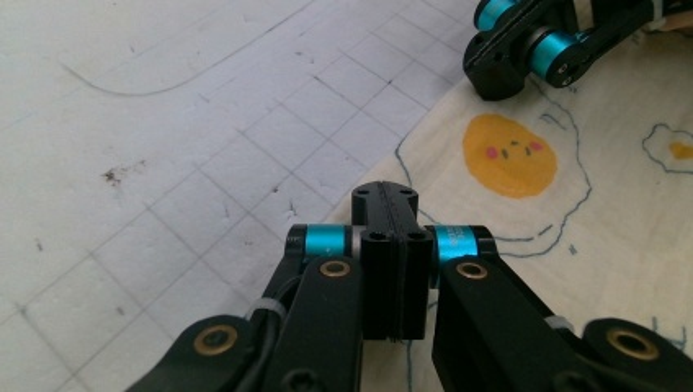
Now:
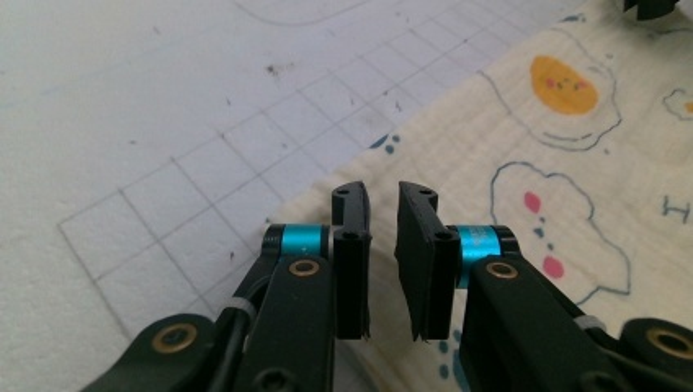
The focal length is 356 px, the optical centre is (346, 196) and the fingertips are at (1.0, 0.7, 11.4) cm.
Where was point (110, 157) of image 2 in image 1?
out of view
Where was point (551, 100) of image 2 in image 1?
[495, 177]
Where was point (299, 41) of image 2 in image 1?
[157, 120]
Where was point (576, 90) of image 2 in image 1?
[527, 156]
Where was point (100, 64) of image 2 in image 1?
out of view
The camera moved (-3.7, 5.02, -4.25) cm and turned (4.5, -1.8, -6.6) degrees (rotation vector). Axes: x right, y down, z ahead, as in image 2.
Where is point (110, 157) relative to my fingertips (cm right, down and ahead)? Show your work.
In image 1: out of view, so can't triangulate
Estimated depth ≈ 12.5 cm
Right of the camera = (x - centre x) · depth / focal length = (110 - 346) · 12.5 / 356 = -8.3 cm
Down from the camera = (y - centre y) · depth / focal length = (157 - 196) · 12.5 / 356 = -1.4 cm
Offset = (right, down, depth) - fingertips = (-8.3, -1.4, 12.5) - (1.0, 0.7, 11.4) = (-9.3, -2.1, 1.1) cm
Would closing now pinch that exact spot? no
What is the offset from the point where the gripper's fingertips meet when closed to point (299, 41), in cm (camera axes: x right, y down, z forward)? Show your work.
In image 1: (157, 120)
Lens distortion: small
Without the rotation = (157, 120) rotated by (-4.5, 1.8, 6.6) degrees = (182, 130)
Shift in x = 182 - 299 = -117 px
Pixels from centre = 182 - 346 = -164 px
Depth = (focal length · move right - pixels from centre · move ahead) / shift = (356 · (-3.7) - (-164) · (-4.25)) / (-117) = (-1317.2 - 697) / (-117) = -2014.2 / (-117) = 17.2 cm
Right of the camera = (x - centre x) · depth / focal length = (299 - 346) · 17.2 / 356 = -2.3 cm
Down from the camera = (y - centre y) · depth / focal length = (41 - 196) · 17.2 / 356 = -7.5 cm
Offset = (right, down, depth) - fingertips = (-2.3, -7.5, 17.2) - (1.0, 0.7, 11.4) = (-3.3, -8.2, 5.8) cm
Would closing now pinch that exact spot? no
